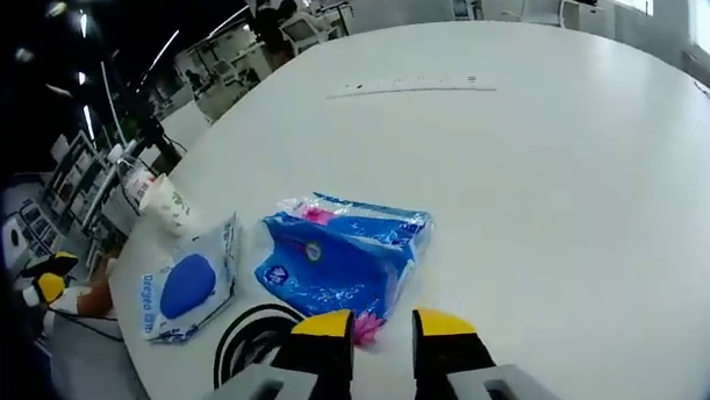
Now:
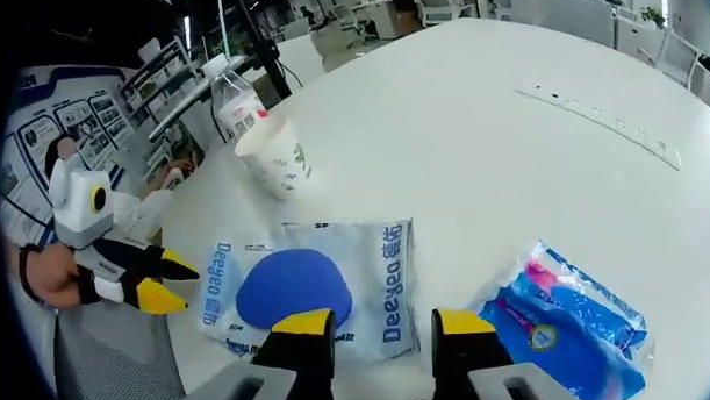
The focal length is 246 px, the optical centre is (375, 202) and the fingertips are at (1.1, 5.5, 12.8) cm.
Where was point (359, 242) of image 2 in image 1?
[213, 238]
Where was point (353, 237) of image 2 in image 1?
[211, 237]
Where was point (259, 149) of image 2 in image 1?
[150, 201]
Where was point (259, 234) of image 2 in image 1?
[166, 260]
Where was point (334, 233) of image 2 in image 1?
[202, 240]
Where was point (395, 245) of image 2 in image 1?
[230, 230]
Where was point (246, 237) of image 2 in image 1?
[159, 265]
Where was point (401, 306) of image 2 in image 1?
[232, 262]
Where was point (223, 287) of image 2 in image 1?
[153, 303]
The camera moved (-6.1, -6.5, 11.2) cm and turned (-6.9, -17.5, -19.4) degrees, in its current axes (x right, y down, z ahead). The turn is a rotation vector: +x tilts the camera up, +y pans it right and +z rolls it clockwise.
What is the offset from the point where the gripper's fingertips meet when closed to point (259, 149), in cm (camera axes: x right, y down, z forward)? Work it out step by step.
In image 1: (150, 201)
Lens distortion: too large to triangulate
Depth: about 20.2 cm
Right of the camera: about -10.5 cm
Down from the camera: about -4.8 cm
Offset = (right, down, depth) - fingertips = (-10.5, -4.8, 20.2) - (1.1, 5.5, 12.8) = (-11.6, -10.3, 7.4) cm
Between the fingers? no
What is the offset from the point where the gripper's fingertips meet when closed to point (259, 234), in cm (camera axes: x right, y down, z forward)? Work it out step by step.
In image 1: (166, 260)
Lens distortion: too large to triangulate
Depth: about 22.8 cm
Right of the camera: about -11.8 cm
Down from the camera: about 3.3 cm
Offset = (right, down, depth) - fingertips = (-11.8, 3.3, 22.8) - (1.1, 5.5, 12.8) = (-12.9, -2.2, 10.0) cm
Between the fingers? no
